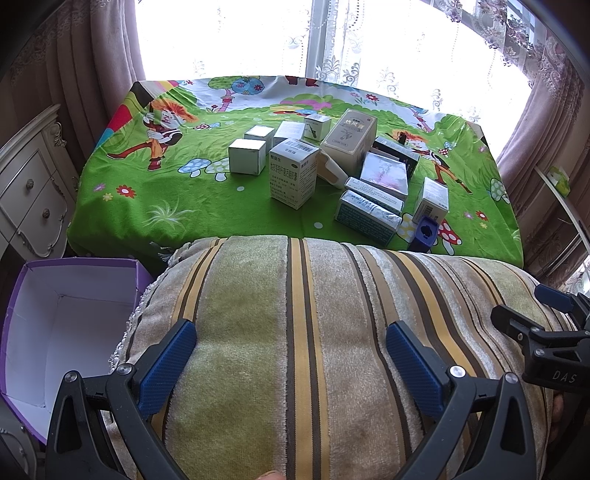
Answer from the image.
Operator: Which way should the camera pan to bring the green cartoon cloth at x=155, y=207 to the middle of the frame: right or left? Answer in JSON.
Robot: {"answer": "left"}
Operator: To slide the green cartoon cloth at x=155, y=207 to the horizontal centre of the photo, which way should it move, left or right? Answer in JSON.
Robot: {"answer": "right"}
